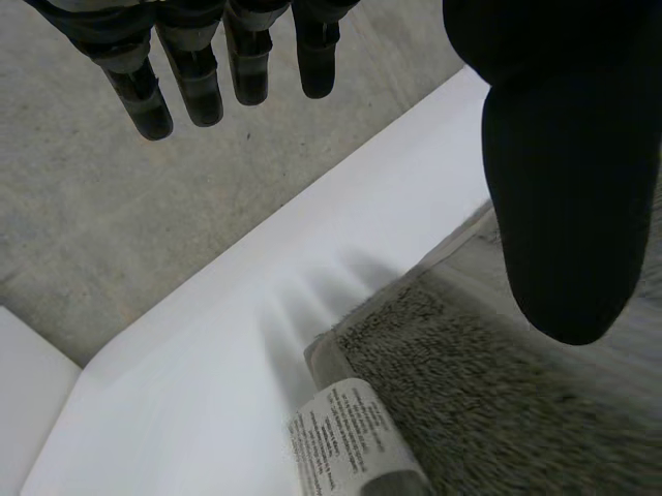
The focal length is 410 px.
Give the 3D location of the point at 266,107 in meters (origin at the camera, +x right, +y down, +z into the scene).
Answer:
(-0.085, -0.186, 0.526)

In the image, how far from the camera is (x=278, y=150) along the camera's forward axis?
1.738 feet

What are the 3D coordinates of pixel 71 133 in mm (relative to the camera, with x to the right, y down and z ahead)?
(-319, -145, 494)

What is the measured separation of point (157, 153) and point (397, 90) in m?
0.326

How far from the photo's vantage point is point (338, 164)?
54.4 cm

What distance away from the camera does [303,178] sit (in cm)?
53.6

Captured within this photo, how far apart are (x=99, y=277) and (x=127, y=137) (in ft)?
0.584

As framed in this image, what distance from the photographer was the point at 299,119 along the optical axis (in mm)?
532

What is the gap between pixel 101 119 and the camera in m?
0.498

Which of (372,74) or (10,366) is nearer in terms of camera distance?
(10,366)

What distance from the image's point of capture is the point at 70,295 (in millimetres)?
500

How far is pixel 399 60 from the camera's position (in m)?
0.549

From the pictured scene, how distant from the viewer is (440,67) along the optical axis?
55.7 cm

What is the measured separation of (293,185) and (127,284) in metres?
0.244

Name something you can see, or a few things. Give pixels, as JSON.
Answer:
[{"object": "white care label", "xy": [341, 439]}]

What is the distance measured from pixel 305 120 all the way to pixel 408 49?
0.174 meters
